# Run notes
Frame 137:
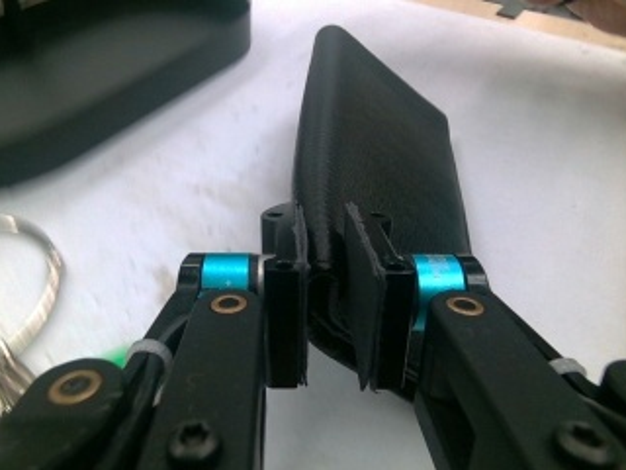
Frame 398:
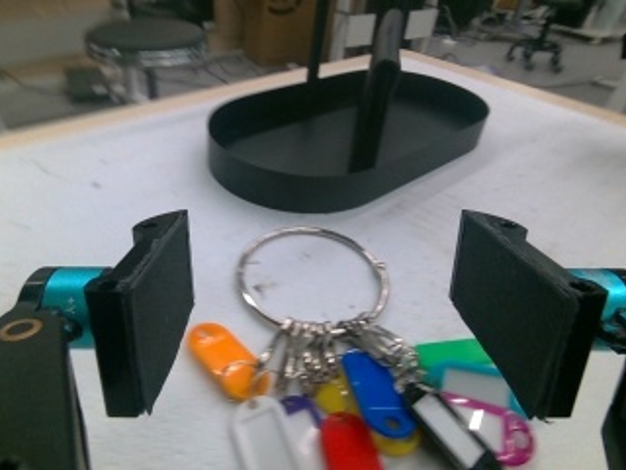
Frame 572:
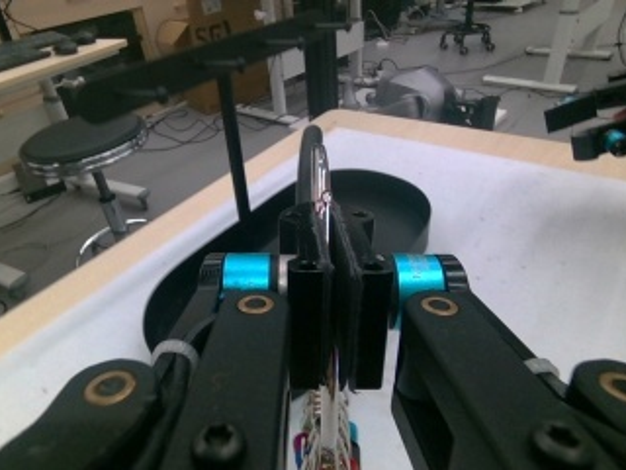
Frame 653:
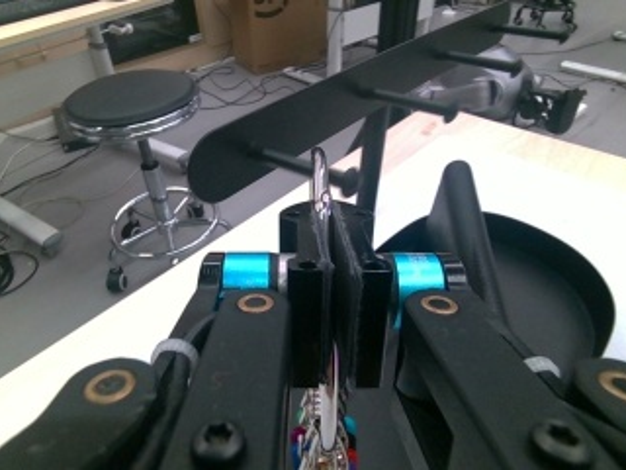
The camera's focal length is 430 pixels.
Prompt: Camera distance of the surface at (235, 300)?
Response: approx. 7.5 cm

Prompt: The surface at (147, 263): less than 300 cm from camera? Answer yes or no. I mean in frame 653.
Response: yes

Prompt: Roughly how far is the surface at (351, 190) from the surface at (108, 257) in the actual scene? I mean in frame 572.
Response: approx. 27.1 cm

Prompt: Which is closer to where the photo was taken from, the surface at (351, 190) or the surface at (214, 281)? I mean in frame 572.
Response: the surface at (214, 281)

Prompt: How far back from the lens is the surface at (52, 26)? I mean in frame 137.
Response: approx. 32.8 cm

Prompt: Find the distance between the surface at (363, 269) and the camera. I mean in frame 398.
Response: approx. 25.8 cm

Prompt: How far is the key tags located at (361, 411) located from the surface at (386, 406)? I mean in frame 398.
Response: approx. 1.1 cm

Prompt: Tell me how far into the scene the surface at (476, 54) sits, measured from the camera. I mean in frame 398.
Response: approx. 325.1 cm

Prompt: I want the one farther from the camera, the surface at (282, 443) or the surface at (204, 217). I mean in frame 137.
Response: the surface at (204, 217)

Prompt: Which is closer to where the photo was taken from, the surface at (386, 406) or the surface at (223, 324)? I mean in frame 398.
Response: the surface at (386, 406)

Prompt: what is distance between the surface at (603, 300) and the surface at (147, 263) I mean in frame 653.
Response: approx. 118.1 cm

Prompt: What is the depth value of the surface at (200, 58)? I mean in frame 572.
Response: approx. 27.8 cm

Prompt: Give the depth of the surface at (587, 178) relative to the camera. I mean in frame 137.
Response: approx. 25.7 cm

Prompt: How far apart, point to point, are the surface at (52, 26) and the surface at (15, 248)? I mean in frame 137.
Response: approx. 23.7 cm

